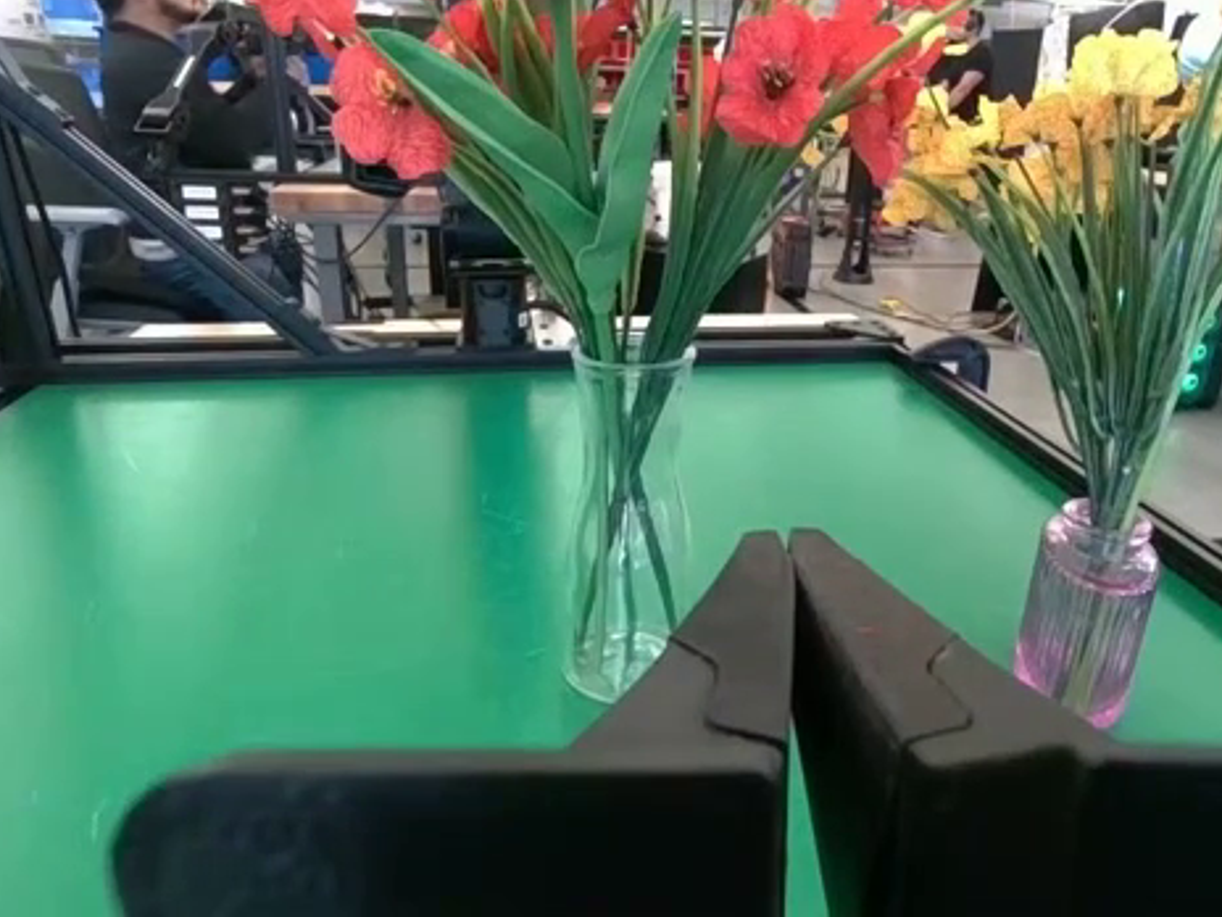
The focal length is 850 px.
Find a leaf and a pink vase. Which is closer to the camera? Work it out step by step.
Leaf: at (636, 111), depth ≈ 22.8 cm
Pink vase: at (1099, 570), depth ≈ 33.2 cm
Compare the depths: 22.8 < 33.2
Closer: leaf
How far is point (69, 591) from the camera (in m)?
0.404
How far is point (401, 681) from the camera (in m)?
0.354
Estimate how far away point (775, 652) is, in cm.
7.2
